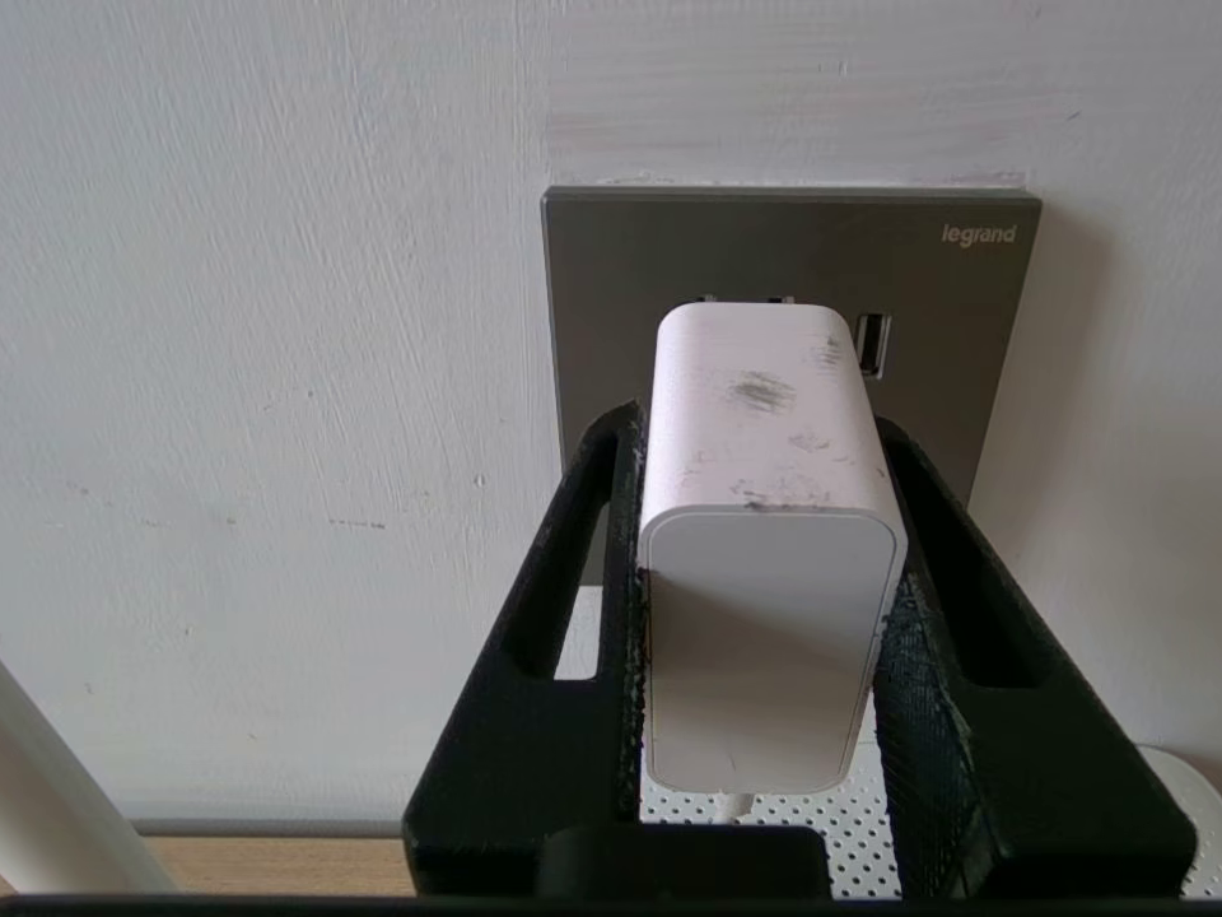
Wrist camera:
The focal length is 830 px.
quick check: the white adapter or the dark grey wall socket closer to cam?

That would be the white adapter.

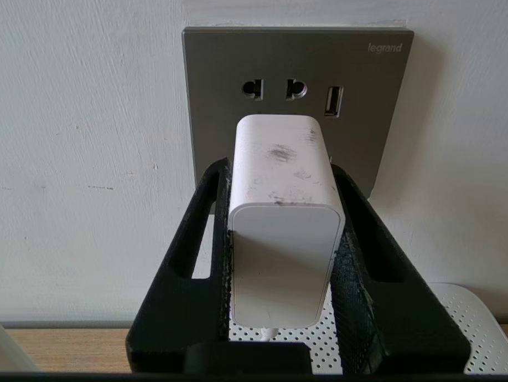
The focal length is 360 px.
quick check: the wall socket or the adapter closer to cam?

That would be the adapter.

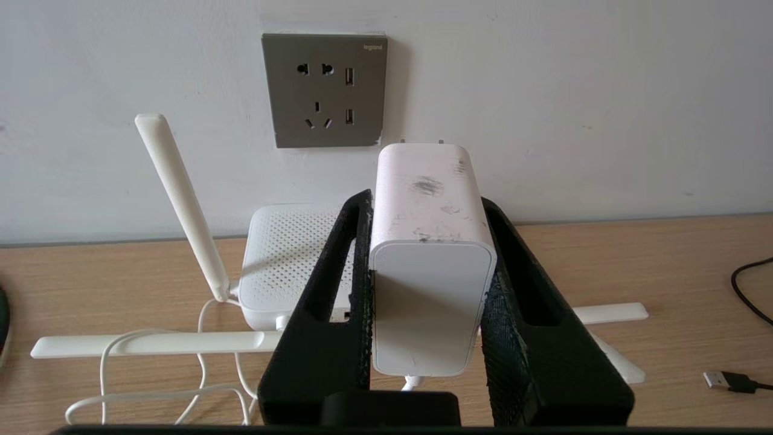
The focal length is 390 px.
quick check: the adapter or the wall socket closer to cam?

That would be the adapter.

